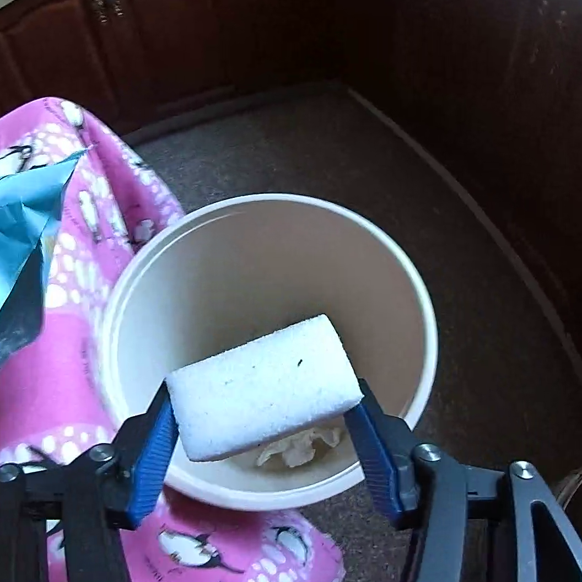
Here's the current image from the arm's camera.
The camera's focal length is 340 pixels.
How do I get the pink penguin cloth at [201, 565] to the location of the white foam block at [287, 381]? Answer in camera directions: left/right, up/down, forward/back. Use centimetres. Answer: Right 4.5cm, then up 13.8cm, then back 5.6cm
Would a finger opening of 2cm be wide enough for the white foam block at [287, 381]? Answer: Nope
